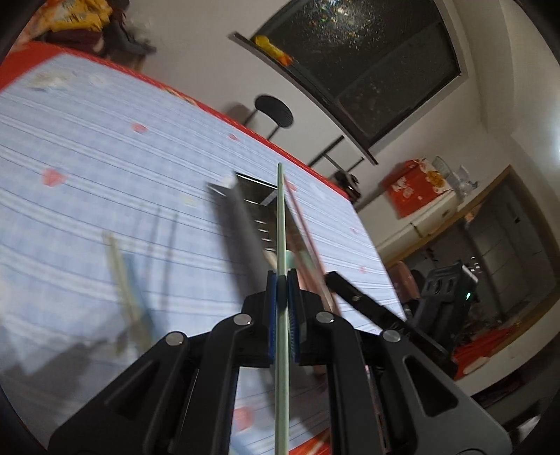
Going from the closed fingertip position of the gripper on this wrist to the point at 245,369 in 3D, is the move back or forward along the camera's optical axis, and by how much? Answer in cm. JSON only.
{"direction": "forward", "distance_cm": 4.0}

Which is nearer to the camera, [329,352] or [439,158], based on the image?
[329,352]

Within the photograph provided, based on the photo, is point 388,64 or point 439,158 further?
point 439,158

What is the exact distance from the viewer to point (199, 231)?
23.6 cm

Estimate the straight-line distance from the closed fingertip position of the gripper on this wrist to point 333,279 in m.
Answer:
0.096

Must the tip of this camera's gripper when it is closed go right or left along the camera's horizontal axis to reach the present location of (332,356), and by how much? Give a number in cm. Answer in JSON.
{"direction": "right", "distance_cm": 1.8}

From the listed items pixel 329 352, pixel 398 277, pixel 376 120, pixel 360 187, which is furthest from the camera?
pixel 360 187

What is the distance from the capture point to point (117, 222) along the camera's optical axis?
164 mm

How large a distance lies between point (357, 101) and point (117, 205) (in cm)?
170.9

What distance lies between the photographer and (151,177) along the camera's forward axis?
223 mm

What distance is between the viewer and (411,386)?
0.040m

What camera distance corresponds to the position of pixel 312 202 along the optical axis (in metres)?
0.535

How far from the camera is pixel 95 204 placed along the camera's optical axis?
0.495 ft

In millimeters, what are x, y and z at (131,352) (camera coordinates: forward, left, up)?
(111, 112, -97)

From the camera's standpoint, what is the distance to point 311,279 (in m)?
0.284

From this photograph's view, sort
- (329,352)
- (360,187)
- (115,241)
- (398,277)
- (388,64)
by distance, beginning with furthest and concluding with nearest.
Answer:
(360,187), (388,64), (398,277), (115,241), (329,352)

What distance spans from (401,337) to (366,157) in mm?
1886

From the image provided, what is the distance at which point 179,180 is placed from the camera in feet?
0.844

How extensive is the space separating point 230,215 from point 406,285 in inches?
43.15

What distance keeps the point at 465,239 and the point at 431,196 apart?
2356 mm

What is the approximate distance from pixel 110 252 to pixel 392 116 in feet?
6.810

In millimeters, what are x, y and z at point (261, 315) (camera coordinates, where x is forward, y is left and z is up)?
(83, 8, -38)

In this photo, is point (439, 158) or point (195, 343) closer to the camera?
point (195, 343)

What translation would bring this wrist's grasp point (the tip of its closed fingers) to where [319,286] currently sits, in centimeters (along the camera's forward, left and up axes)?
(14.4, -5.2, -4.7)

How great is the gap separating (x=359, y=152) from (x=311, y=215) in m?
1.432

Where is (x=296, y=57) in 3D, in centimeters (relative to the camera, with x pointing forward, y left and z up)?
(102.7, -10.0, 102.4)

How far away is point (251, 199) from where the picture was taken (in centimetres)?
34.0
